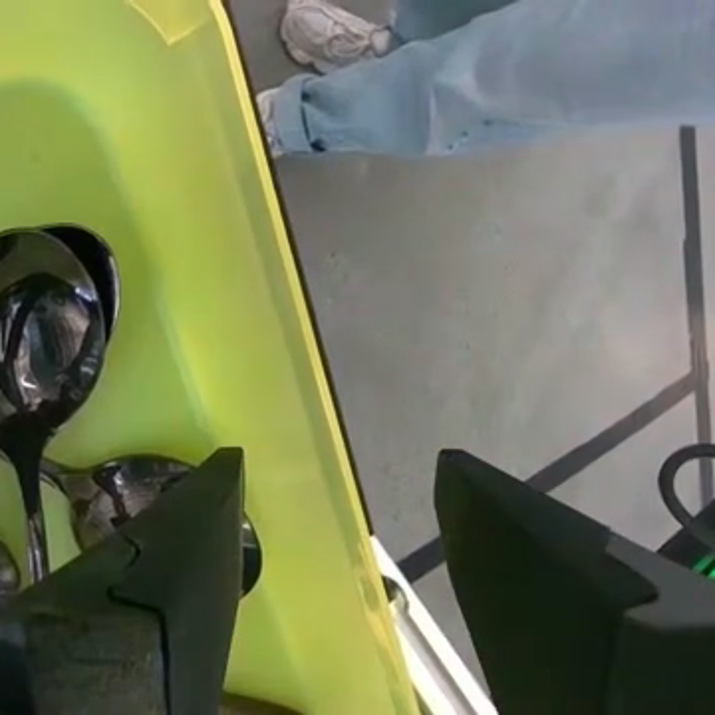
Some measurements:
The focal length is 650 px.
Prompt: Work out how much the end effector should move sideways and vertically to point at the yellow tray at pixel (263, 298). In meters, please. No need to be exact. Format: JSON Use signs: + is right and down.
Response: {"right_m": -0.01, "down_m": -0.02}

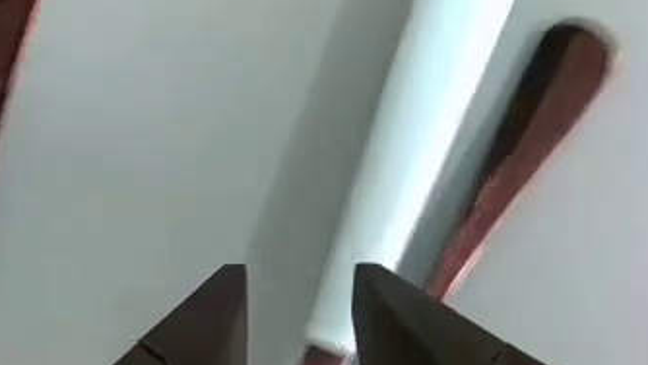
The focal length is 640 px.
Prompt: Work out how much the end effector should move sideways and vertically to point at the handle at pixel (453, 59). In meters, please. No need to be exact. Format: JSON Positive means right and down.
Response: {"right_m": 0.03, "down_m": -0.04}

